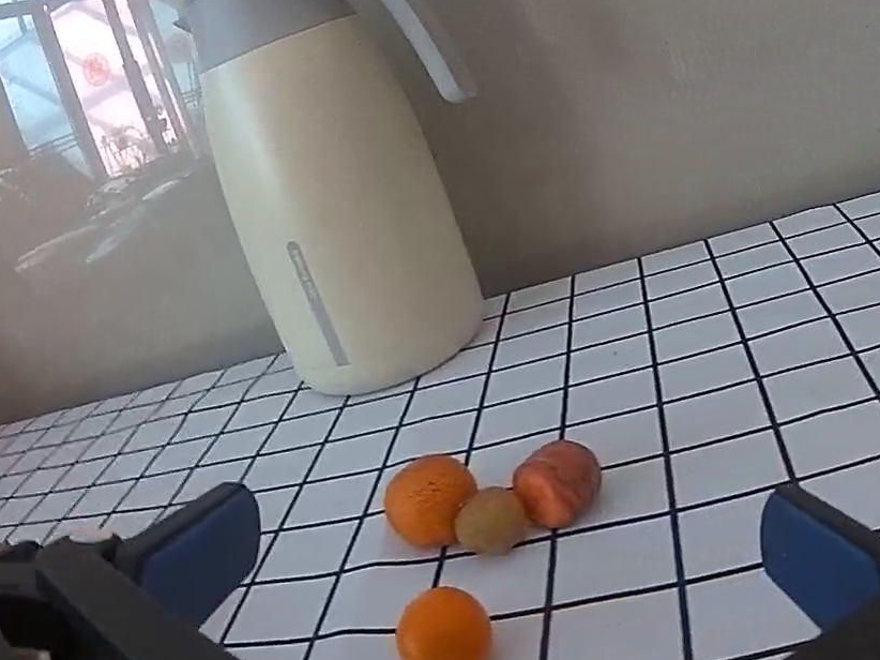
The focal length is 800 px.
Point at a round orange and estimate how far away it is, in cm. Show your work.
Position in the image: (427, 492)
Edge pixels: (409, 542), (445, 455)
Apparent size = sqrt((445 - 409)**2 + (542 - 455)**2) = 94 px
Real size ~ 3.8 cm
Distance = focal length * real size / apparent size = 800 * 3.8 / 94 = 32.3 cm
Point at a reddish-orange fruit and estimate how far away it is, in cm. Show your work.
Position in the image: (559, 482)
Edge pixels: (526, 510), (590, 452)
Apparent size = sqrt((590 - 526)**2 + (510 - 452)**2) = 86 px
Real size ~ 3.3 cm
Distance = focal length * real size / apparent size = 800 * 3.3 / 86 = 30.7 cm
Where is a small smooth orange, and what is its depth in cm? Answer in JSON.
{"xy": [445, 627], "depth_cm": 23.5}
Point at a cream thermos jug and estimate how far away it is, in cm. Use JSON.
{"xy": [345, 221], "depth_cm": 43.8}
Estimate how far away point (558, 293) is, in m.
0.526
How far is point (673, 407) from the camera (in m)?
0.355
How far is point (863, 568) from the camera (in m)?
0.094
